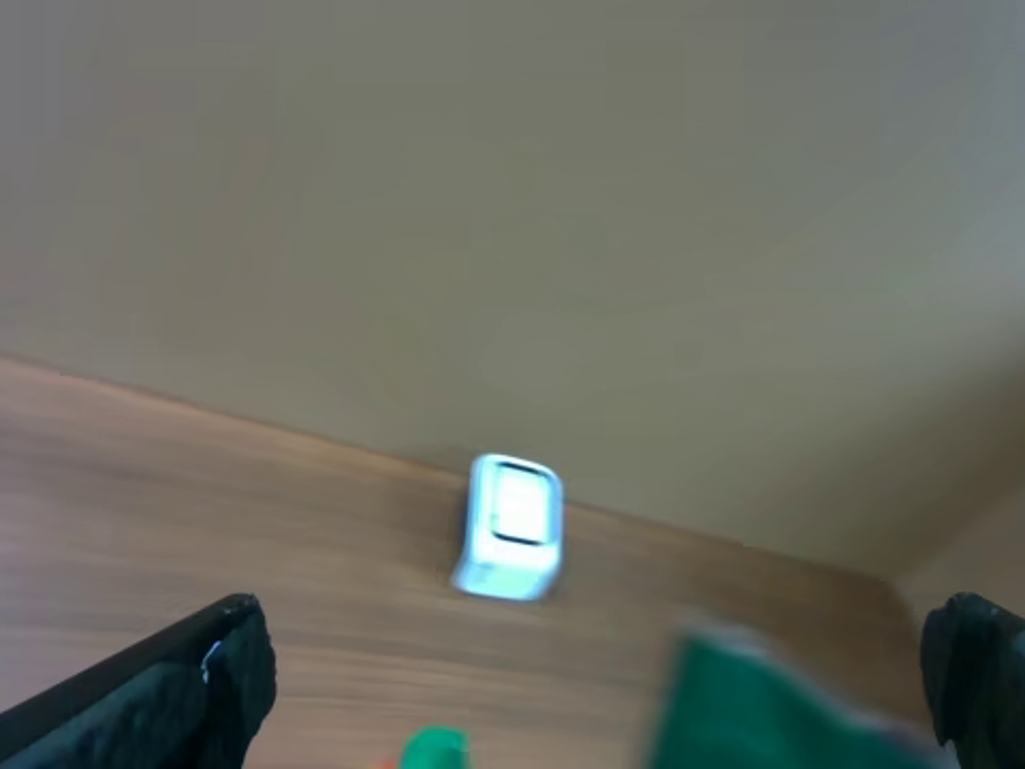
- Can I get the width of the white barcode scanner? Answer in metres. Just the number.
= 0.094
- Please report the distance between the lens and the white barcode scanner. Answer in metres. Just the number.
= 0.675
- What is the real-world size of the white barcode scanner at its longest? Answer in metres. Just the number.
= 0.138
